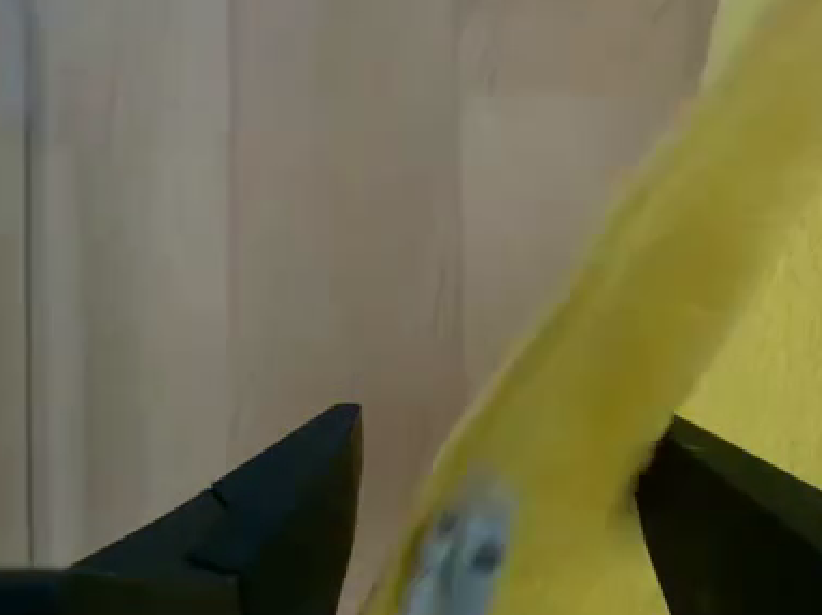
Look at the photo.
Question: what's the side-to-side gap from the fingers to the small grey label at 465,558
Measure in cm.
Answer: Close to 0.5 cm left.

Question: From the camera's perspective on the wrist, up or down to point at the small grey label at 465,558?
Answer: Looks like down.

Question: How far does the TCP still need to travel forward to reach the level of the small grey label at 465,558 (cm)?
Answer: Looks like 1.1 cm.

